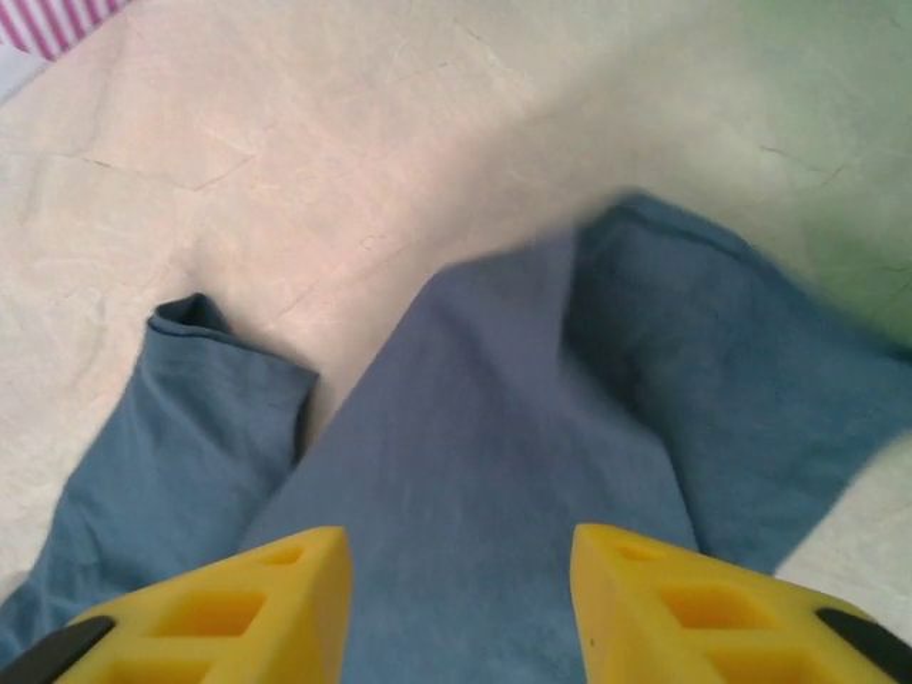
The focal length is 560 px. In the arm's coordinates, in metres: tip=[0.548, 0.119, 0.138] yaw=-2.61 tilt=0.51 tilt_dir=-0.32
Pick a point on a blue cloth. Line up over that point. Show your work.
Blue cloth: pixel (624, 371)
Going straight down, the gripper lands at: (565, 421)
Offset right in the picture: about 0.019 m
Offset up in the picture: about 0.017 m
Picture right, in the arm's axes = (cos(yaw), sin(yaw)) = (cos(-2.61), sin(-2.61)) = (-0.862, -0.507)
Picture up, in the arm's axes = (-sin(yaw), cos(yaw)) = (0.507, -0.862)
Move = offset right * picture right + offset up * picture up = 0.019 * (-0.862, -0.507) + 0.017 * (0.507, -0.862) = (-0.008, -0.024) m
Target = tip + move = (0.548, 0.119) + (-0.008, -0.024) = (0.540, 0.095) m
Length of the move = sqrt((-0.008)^2 + (-0.024)^2) = 0.025 m
Lined up before the move (within 0.02 m)? 0.025 >= 0.02, so no
